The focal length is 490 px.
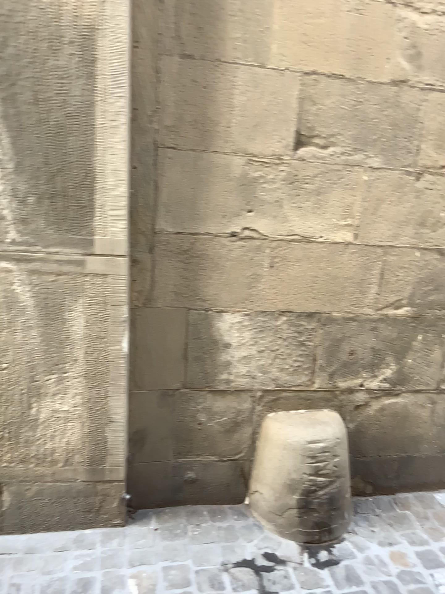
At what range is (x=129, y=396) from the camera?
2.00 m

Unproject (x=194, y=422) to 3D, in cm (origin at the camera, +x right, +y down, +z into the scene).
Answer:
(-12, 53, 208)

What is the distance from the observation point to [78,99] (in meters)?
1.59

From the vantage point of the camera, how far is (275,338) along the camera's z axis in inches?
80.8

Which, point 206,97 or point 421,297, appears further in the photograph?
point 421,297

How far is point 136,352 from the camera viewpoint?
196 cm

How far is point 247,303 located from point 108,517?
3.37ft

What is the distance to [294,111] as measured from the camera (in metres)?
1.83

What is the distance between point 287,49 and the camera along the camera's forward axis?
177cm

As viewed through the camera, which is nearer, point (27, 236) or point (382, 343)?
point (27, 236)

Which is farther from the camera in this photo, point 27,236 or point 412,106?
point 412,106

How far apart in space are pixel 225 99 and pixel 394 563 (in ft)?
6.15

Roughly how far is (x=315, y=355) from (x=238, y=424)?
17.4 inches

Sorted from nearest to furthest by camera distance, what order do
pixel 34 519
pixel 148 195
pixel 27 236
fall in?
pixel 27 236 < pixel 148 195 < pixel 34 519

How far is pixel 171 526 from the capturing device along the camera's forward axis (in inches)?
79.8

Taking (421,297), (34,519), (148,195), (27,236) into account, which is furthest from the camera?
(421,297)

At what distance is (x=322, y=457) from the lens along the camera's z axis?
1.99 metres

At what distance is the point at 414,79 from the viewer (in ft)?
6.19

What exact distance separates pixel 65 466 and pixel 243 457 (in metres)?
0.75

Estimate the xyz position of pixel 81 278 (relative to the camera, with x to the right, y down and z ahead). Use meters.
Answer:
(-0.50, -0.06, 1.74)

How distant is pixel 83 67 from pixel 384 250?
4.34 feet

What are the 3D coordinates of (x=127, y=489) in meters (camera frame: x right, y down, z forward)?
(-0.41, 0.82, 2.09)

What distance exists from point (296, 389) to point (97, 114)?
4.40 feet
